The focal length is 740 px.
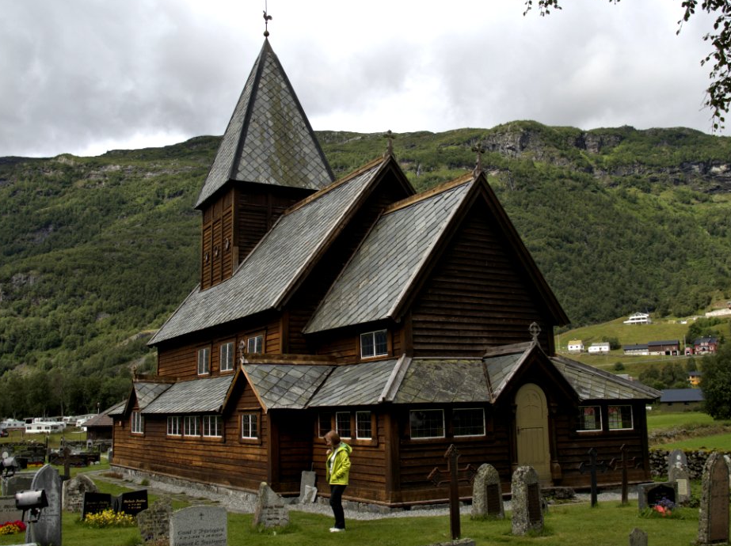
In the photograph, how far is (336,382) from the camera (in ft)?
71.0

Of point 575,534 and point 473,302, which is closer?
point 575,534

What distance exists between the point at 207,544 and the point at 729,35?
35.3ft

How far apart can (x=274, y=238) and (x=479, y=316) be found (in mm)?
13011

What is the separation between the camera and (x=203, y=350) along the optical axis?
105 feet

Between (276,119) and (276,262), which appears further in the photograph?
(276,119)

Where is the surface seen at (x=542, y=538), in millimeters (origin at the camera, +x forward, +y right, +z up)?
(13834, 3290, -4950)

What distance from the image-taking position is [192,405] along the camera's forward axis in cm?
2691

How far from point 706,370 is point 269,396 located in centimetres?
6669

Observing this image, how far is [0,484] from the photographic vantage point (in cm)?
3265

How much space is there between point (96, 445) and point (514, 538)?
5747cm

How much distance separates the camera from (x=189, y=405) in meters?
27.3

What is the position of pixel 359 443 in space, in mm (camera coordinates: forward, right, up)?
(19975, -149, -4586)

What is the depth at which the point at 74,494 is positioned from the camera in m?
20.1

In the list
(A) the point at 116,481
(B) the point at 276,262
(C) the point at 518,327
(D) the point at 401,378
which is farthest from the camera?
(A) the point at 116,481

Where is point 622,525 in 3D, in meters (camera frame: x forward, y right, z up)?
(15.12, 5.23, -5.16)

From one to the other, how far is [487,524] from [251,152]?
24.0 meters

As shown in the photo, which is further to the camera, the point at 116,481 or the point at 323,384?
the point at 116,481

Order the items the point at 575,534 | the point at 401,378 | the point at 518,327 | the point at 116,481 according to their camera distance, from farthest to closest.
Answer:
the point at 116,481 > the point at 518,327 > the point at 401,378 > the point at 575,534

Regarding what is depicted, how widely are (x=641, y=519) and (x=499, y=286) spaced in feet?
28.6

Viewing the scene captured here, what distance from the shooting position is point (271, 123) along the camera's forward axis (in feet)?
121

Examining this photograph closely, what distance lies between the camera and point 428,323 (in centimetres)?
2118

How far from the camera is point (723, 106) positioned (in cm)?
1117
